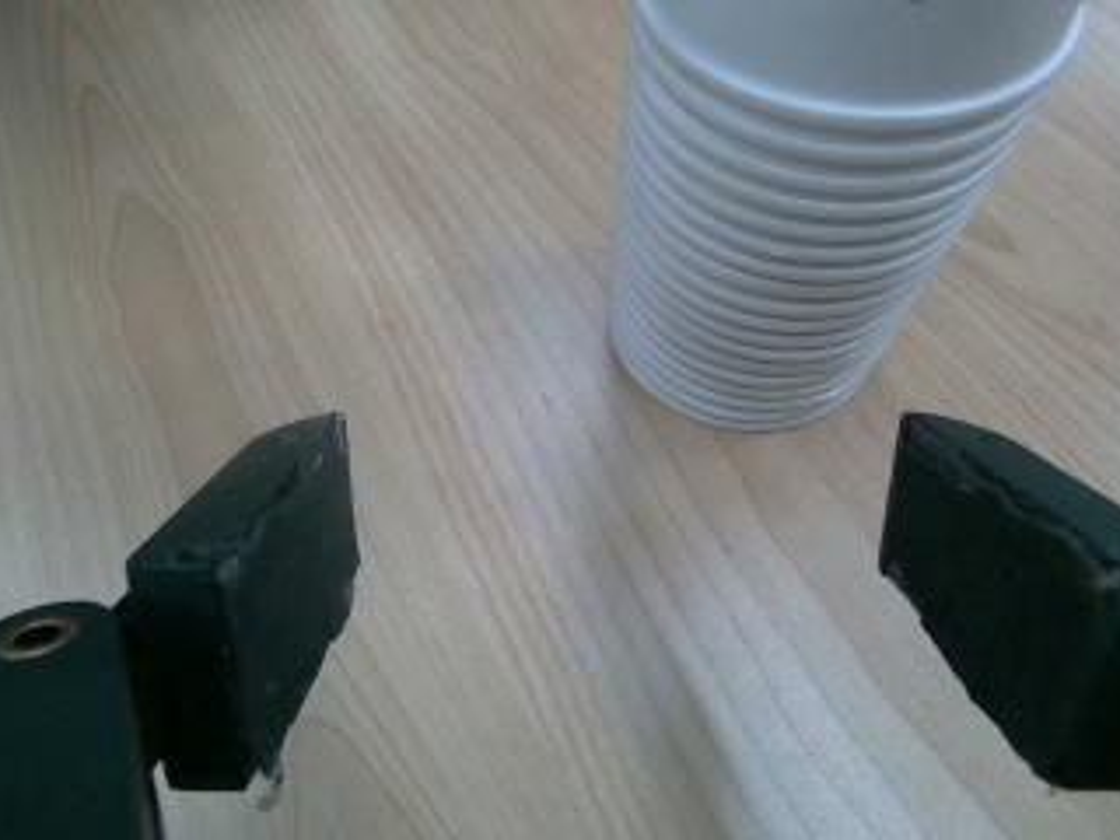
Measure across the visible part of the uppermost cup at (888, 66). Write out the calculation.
Real size ≈ 5.7 cm
Endpoints: (673, 66), (1058, 66)
Size in the image = 1058 − 673 = 385 px
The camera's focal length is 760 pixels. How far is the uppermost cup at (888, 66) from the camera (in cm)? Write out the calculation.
Depth = focal length × real size / size in the image = 760 × 5.7 / 385 = 11.3 cm
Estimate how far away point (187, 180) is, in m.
0.239
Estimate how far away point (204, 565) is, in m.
0.064
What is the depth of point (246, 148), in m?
0.245
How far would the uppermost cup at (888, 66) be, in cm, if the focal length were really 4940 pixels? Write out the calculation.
Depth = focal length × real size / size in the image = 4940 × 5.7 / 385 = 73.1 cm
